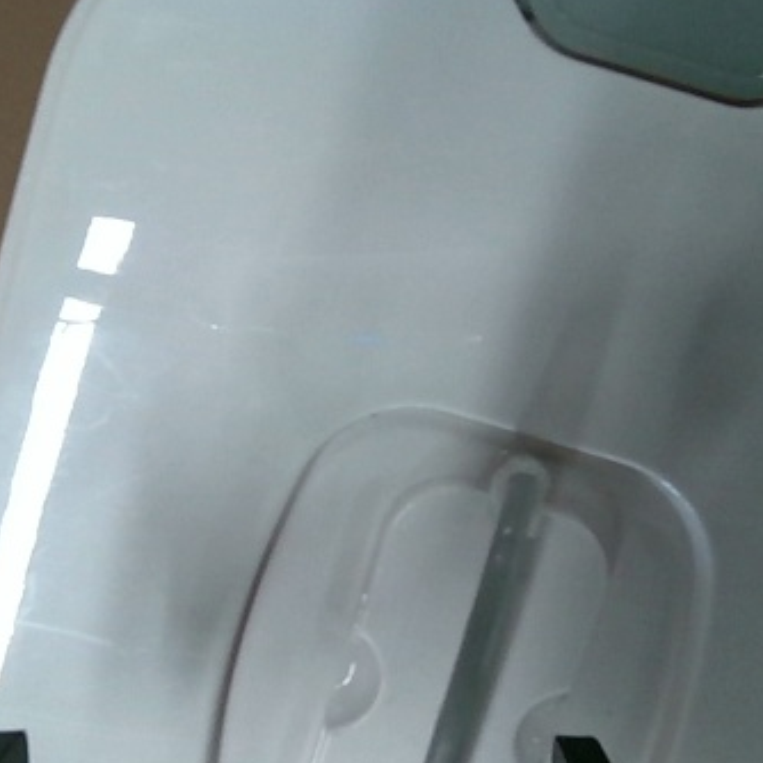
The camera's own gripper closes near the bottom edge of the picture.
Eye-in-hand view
Is the separation between the lid and the tool tip below 10 centimetres?
(1) Yes
(2) No
(1) Yes
